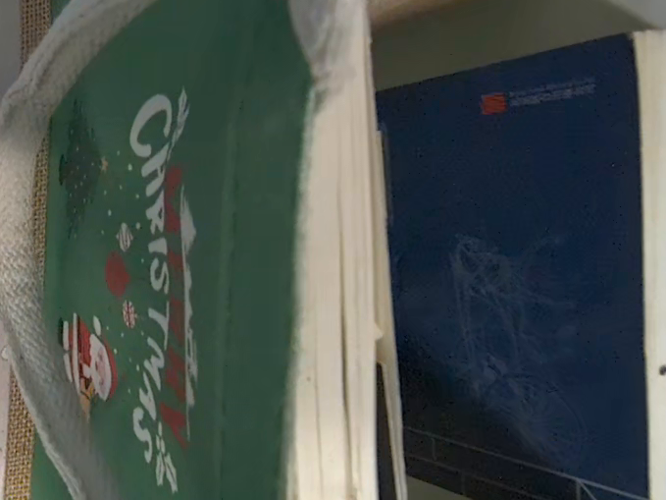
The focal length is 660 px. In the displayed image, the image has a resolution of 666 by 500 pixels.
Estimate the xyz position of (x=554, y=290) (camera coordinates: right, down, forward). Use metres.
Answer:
(0.062, 0.012, 0.243)

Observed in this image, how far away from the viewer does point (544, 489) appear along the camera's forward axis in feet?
0.860

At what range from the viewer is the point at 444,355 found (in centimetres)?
27.0

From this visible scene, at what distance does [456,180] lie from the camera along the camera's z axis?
0.844ft

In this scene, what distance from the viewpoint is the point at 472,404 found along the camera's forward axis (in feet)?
0.881

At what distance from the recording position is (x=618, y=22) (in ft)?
0.826

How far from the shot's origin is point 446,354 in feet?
0.884

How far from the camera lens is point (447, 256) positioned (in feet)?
0.863

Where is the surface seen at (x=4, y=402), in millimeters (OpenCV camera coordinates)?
(-153, 70, 288)

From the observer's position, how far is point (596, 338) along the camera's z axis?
0.239 metres

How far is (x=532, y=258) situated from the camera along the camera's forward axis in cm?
24.5
